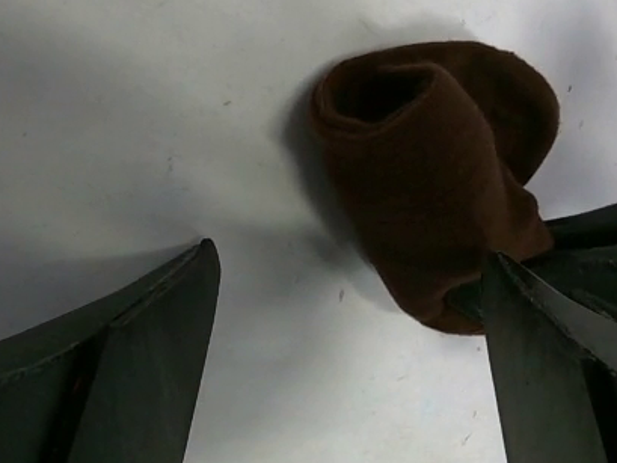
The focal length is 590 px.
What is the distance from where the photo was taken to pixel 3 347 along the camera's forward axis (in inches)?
3.53

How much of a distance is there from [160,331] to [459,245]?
8.5 centimetres

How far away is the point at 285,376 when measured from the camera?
0.640ft

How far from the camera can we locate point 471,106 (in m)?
0.145

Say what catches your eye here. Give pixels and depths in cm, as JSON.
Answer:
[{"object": "table", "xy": [74, 6], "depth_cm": 11.7}, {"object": "sock", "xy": [429, 180], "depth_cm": 14.8}]

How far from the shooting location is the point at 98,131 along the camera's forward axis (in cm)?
12.9

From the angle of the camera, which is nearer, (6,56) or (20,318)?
(6,56)

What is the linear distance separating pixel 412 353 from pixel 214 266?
119 millimetres

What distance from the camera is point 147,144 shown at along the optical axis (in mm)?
137

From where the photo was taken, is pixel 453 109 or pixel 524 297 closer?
pixel 524 297

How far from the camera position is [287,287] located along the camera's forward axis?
181 mm

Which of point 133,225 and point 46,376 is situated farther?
point 133,225

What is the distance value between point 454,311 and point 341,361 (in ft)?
0.152

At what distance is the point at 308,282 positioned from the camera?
0.186 meters

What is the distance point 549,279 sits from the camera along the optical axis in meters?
0.173

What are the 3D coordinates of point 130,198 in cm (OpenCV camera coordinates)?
(-4.0, -0.8, 13.9)

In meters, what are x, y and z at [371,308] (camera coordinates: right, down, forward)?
(0.023, 0.027, 0.212)

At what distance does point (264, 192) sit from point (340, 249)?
0.128 feet
